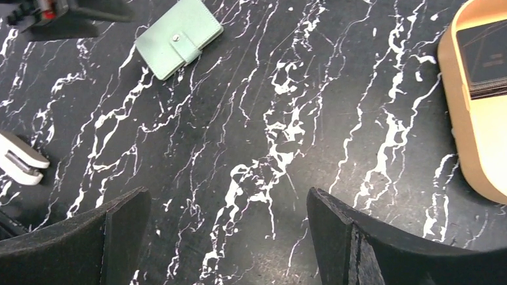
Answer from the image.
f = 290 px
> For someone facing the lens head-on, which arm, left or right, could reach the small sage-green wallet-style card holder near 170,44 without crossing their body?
right
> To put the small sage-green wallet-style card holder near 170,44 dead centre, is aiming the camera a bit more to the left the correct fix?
yes
